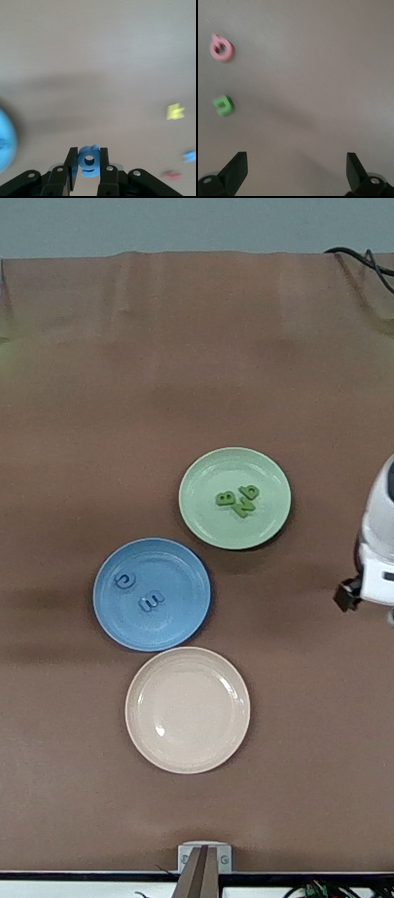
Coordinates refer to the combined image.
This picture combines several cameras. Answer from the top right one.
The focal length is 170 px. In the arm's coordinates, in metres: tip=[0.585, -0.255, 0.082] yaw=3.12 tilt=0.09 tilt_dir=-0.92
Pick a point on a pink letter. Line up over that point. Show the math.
Pink letter: at (221, 49)
Spot straight below the gripper: (304, 138)
Gap right in the picture: about -0.123 m
Gap up in the picture: about 0.137 m
Picture right, in the arm's axes = (cos(yaw), sin(yaw)) = (cos(3.12), sin(3.12)) = (-1.000, 0.022)
Picture up, in the arm's axes = (-sin(yaw), cos(yaw)) = (-0.022, -1.000)
Move = gap right * picture right + gap up * picture up = -0.123 * (-1.000, 0.022) + 0.137 * (-0.022, -1.000) = (0.120, -0.140) m
Goal = tip + move = (0.585, -0.255) + (0.120, -0.140) = (0.705, -0.395) m
Distance to move = sqrt(0.120^2 + (-0.140)^2) = 0.184 m
Lined up already (within 0.02 m)? 0.184 >= 0.02, so no
